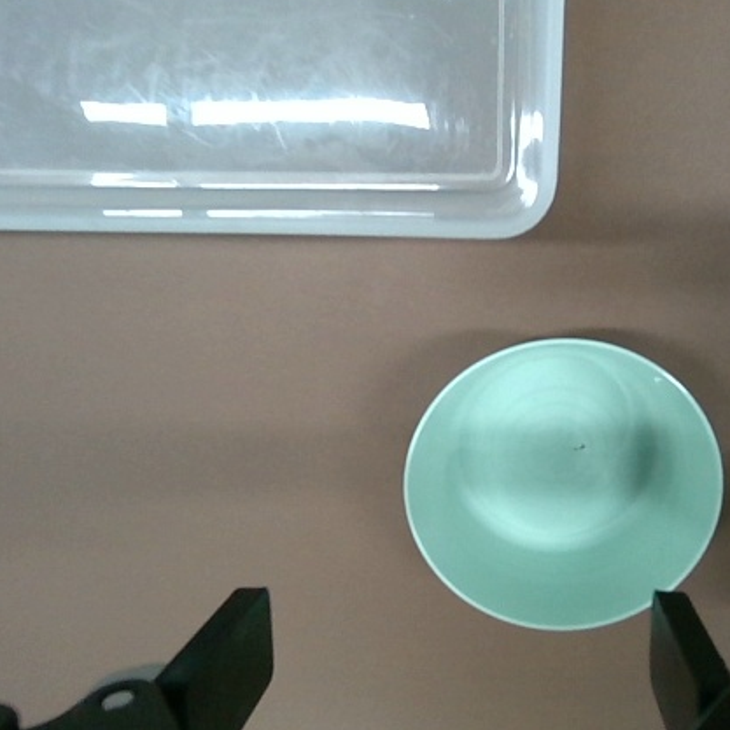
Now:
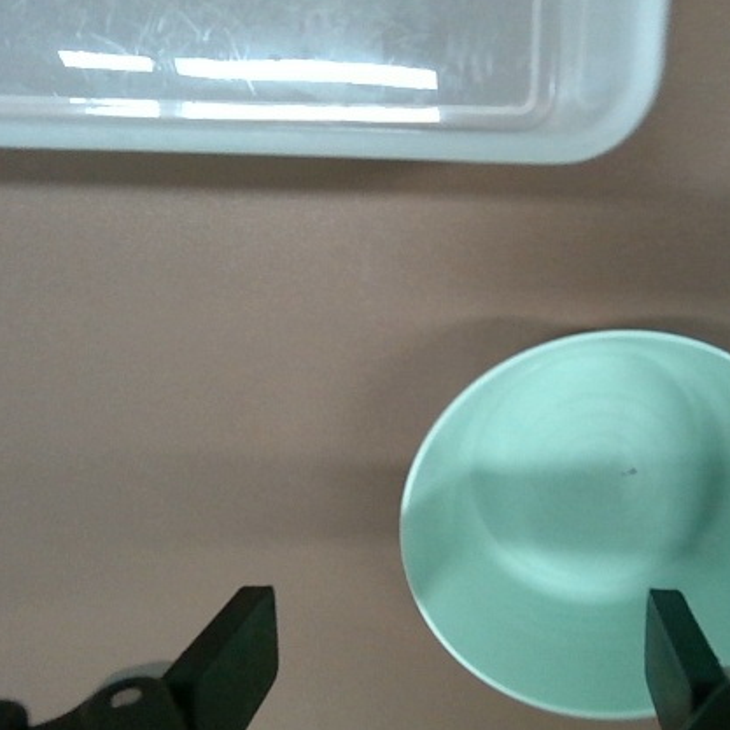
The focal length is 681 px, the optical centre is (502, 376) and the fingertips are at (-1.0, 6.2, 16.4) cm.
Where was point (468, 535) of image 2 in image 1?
[457, 499]
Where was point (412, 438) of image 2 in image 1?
[410, 423]
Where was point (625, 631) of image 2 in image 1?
[579, 570]
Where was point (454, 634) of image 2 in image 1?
[447, 570]
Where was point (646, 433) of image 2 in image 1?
[592, 417]
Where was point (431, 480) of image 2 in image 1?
[426, 456]
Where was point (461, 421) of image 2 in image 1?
[448, 410]
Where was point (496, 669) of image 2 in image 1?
[478, 595]
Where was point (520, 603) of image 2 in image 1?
[499, 550]
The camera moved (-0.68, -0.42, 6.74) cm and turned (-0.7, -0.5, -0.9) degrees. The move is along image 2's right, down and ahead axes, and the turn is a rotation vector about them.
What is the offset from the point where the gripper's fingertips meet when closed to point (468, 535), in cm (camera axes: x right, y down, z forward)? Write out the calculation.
In image 1: (457, 499)
Lens distortion: small
Corrected for the turn = (457, 499) rotated by (0.7, 0.5, 0.9) degrees = (461, 490)
Shift in y = 490 − 535 = -45 px
Pixels from centre = 490 − 376 = 114 px
Depth = (focal length × move down − pixels from centre × move ahead) / shift = (681 × (-0.42) − 114 × 6.74) / (-45) = (-286.02 − 768.36) / (-45) = -1054.38 / (-45) = 23.4 cm
Right of the camera = (x − centre x) × depth / focal length = (468 − 502) × 23.4 / 681 = -1.2 cm
Down from the camera = (y − centre y) × depth / focal length = (535 − 376) × 23.4 / 681 = 5.5 cm
From the fingertips = (right, down, depth) − fingertips = (-1.2, 5.5, 23.4) − (-1.0, 6.2, 16.4) = (-0.2, -0.7, 7.0) cm
Between the fingers? no
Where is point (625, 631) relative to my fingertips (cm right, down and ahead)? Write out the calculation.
In image 1: (579, 570)
Lens distortion: small
Corrected for the turn = (579, 570) rotated by (0.7, 0.5, 0.9) degrees = (582, 562)
Shift in y = 562 − 631 = -69 px
Pixels from centre = 562 − 376 = 186 px
Depth = (focal length × move down − pixels from centre × move ahead) / shift = (681 × (-0.42) − 186 × 6.74) / (-69) = (-286.02 − 1253.64) / (-69) = -1539.66 / (-69) = 22.3 cm
Right of the camera = (x − centre x) × depth / focal length = (625 − 502) × 22.3 / 681 = 4.0 cm
Down from the camera = (y − centre y) × depth / focal length = (631 − 376) × 22.3 / 681 = 8.4 cm
From the fingertips = (right, down, depth) − fingertips = (4.0, 8.4, 22.3) − (-1.0, 6.2, 16.4) = (5.0, 2.2, 5.9) cm
Between the fingers? no
